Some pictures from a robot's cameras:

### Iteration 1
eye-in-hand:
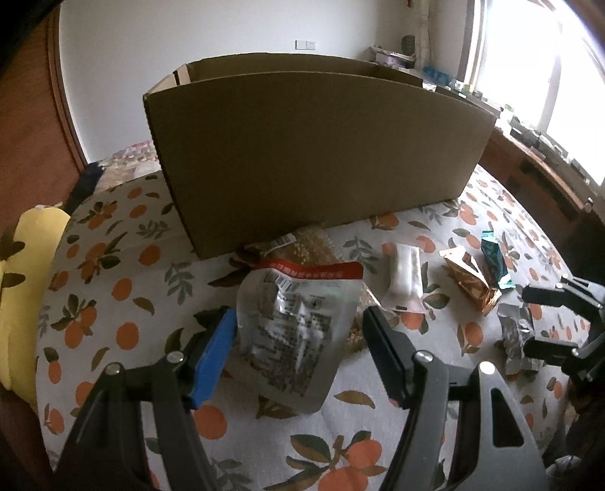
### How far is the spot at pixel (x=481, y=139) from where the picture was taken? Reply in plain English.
Roughly 167 mm from the viewpoint.

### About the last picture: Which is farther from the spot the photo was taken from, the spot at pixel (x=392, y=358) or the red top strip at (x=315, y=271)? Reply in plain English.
The red top strip at (x=315, y=271) is the farther one.

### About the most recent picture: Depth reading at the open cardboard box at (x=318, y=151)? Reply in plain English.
125 mm.


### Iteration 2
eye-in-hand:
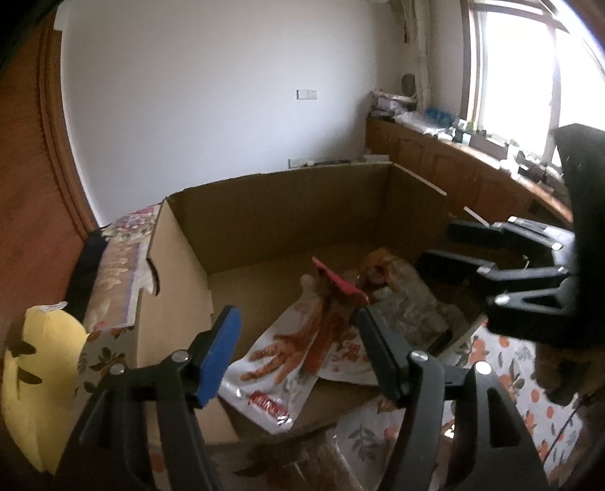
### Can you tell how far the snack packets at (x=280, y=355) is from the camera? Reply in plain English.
Estimated at 193 mm.

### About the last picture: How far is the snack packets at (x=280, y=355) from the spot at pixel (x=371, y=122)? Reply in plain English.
Around 2109 mm.

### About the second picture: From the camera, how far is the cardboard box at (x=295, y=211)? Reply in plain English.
Its depth is about 288 mm.

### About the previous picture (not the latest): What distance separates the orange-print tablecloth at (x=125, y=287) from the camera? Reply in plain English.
It's 140 mm away.

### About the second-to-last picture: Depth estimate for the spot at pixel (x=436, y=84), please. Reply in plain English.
Estimated at 1177 mm.

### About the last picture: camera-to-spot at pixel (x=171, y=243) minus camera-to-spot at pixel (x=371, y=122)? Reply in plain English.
Roughly -1575 mm.

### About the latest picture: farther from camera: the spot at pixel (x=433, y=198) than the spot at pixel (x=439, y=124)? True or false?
False.

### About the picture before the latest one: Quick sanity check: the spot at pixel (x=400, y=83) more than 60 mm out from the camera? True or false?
True.

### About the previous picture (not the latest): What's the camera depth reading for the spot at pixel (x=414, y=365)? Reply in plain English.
It's roughly 68 mm from the lens.

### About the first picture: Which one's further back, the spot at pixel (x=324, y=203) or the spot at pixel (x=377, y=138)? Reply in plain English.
The more distant is the spot at pixel (x=324, y=203).

